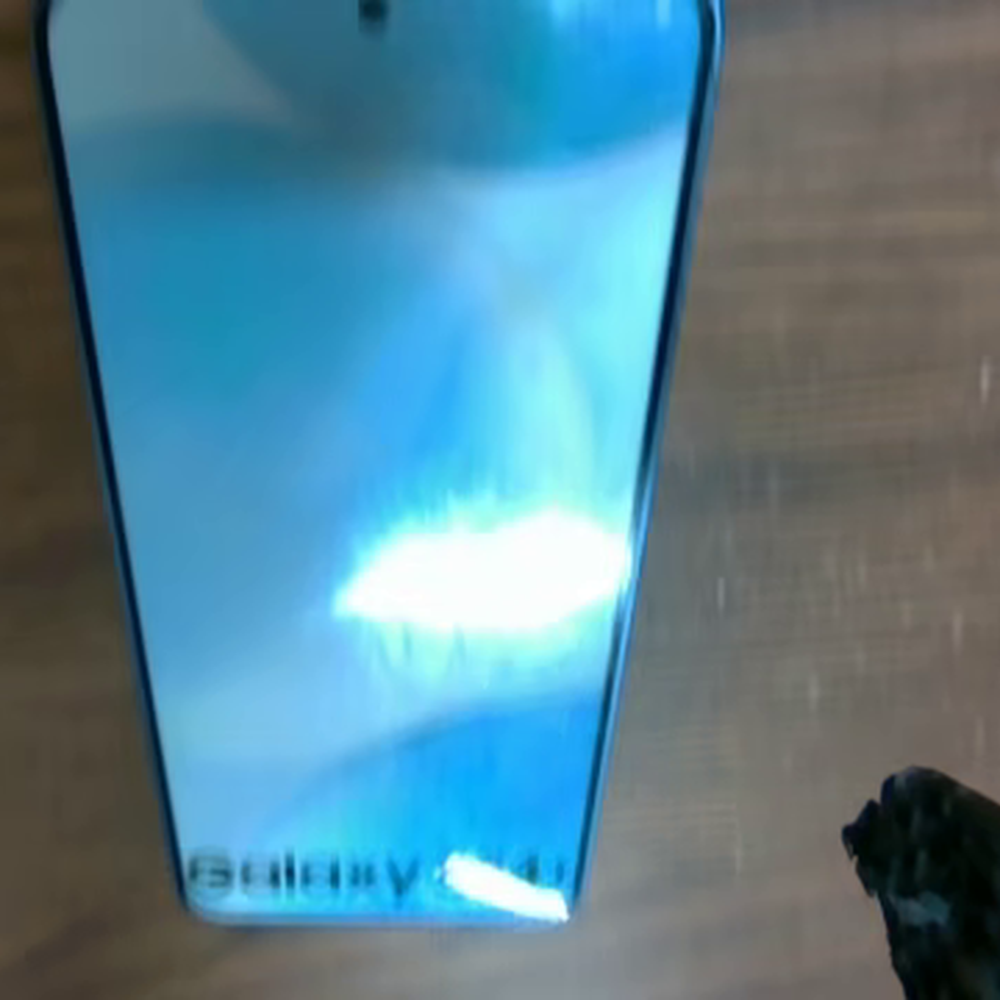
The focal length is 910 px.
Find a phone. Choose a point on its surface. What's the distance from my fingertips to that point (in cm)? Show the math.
Where the fingertips would meet: at (374, 823), depth ≈ 9.5 cm
Phone: at (376, 179), depth ≈ 11.0 cm
Forward = object depth − fingertip depth = 11.0 − 9.5 = 1.5 cm
Right of the fingertips ≈ 0.0 cm
Down from the fingertips ≈ -7.3 cm
Distance = √(forward² + right² + down²) = √(1.5² + 0.0² + (-7.3)²) = 7.5 cm
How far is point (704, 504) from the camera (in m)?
0.142
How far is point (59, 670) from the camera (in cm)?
15.6
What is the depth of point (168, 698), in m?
0.150
